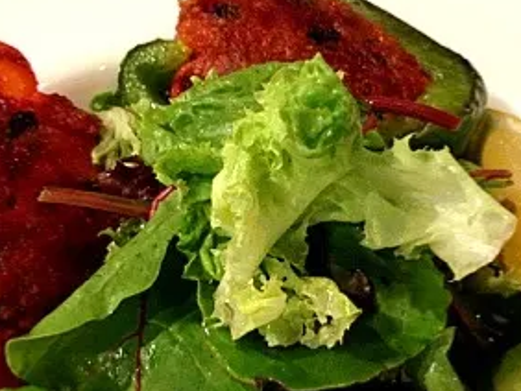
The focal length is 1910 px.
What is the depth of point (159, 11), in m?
0.479
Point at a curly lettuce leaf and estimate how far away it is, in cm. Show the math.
Location: (278, 185)
Edge pixels: (237, 336), (315, 59)
Size in the image = √((315 - 237)² + (336 - 59)²) = 288 px
Physical size ≈ 5.1 cm
Depth = focal length × physical size / size in the image = 1910 × 5.1 / 288 = 33.8 cm
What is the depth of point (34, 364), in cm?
35.3
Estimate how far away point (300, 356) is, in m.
0.343
